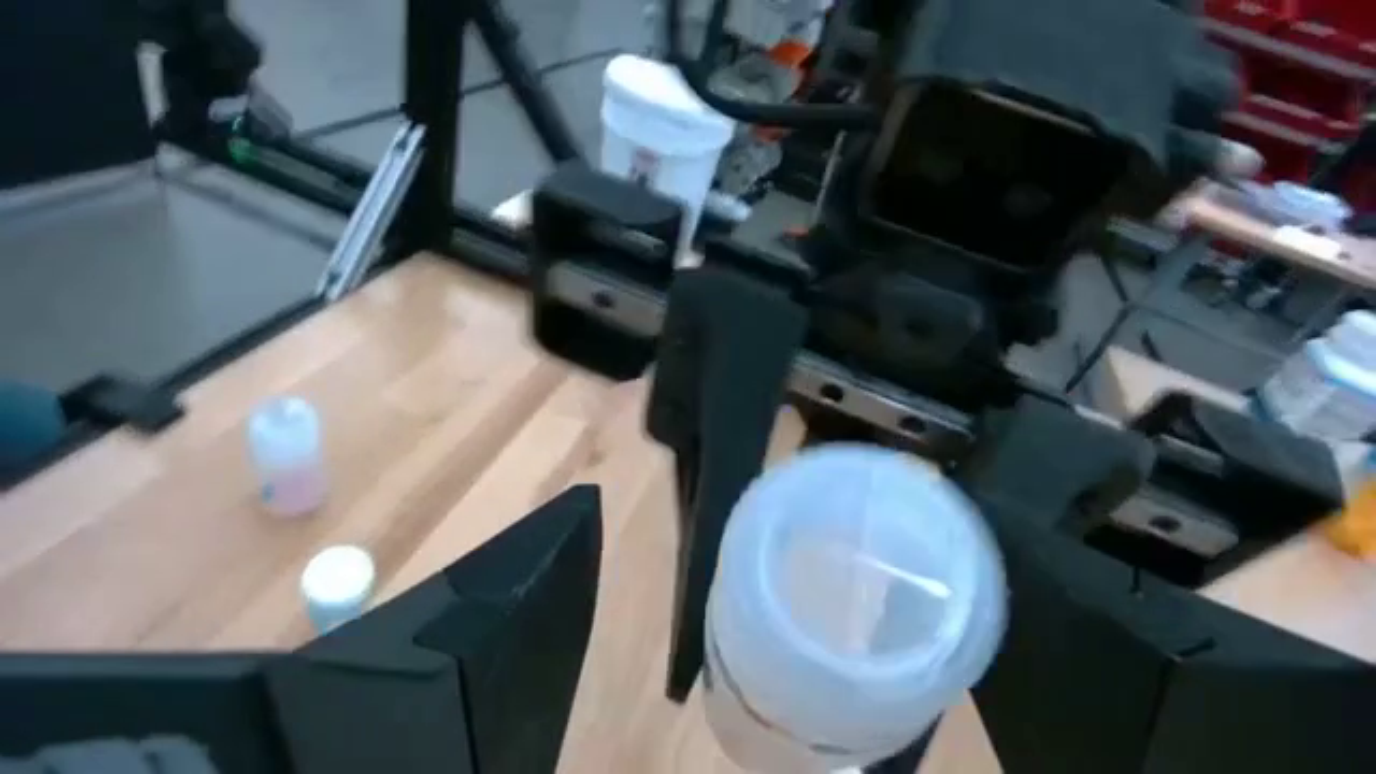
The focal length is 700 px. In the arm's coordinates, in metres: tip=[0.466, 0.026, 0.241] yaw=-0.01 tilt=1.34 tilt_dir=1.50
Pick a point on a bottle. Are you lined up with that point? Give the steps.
Bottle: at (284, 422)
Where the gripper would land if it went straight down: (722, 593)
Gap right in the picture: about -0.173 m
Gap up in the picture: about 0.194 m
Picture right, in the arm's axes = (cos(yaw), sin(yaw)) = (cos(-0.01), sin(-0.01)) = (1.000, -0.010)
Picture up, in the arm's axes = (-sin(yaw), cos(yaw)) = (0.010, 1.000)
Move = gap right * picture right + gap up * picture up = -0.173 * (1.000, -0.010) + 0.194 * (0.010, 1.000) = (-0.171, 0.196) m
Target = tip + move = (0.466, 0.026) + (-0.171, 0.196) = (0.295, 0.222) m
Distance to move = sqrt((-0.171)^2 + 0.196^2) = 0.260 m
Lined up (within 0.02 m)? 0.260 >= 0.02, so no
